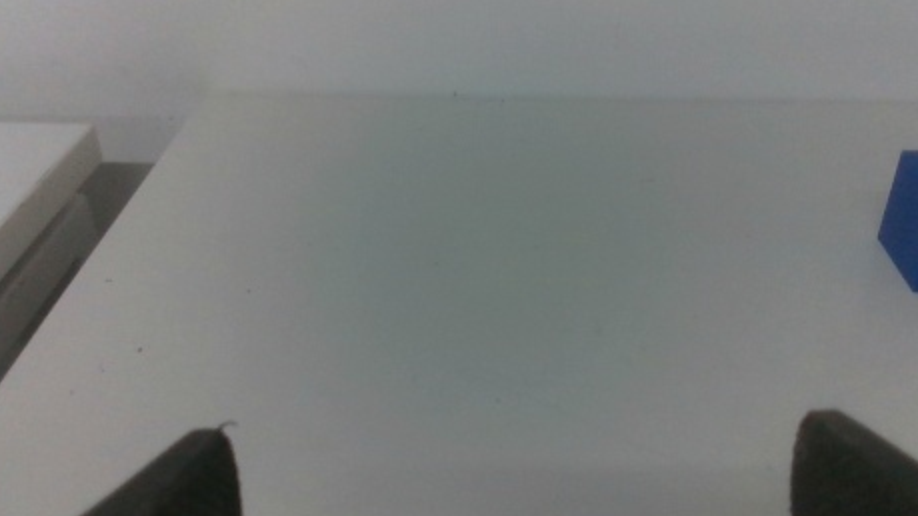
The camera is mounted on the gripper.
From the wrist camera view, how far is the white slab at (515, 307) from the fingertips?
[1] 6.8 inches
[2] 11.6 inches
2
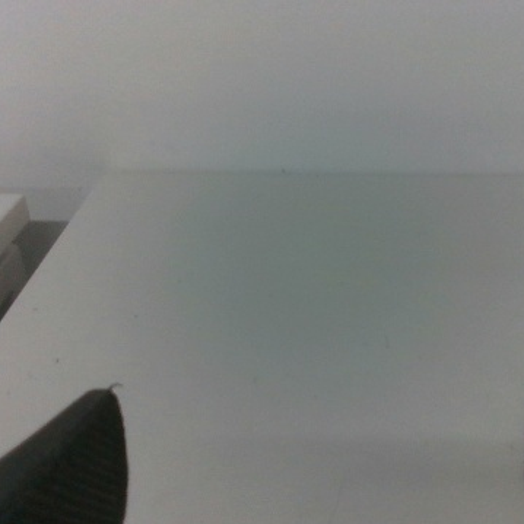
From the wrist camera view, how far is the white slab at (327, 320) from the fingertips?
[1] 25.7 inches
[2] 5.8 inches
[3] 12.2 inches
3
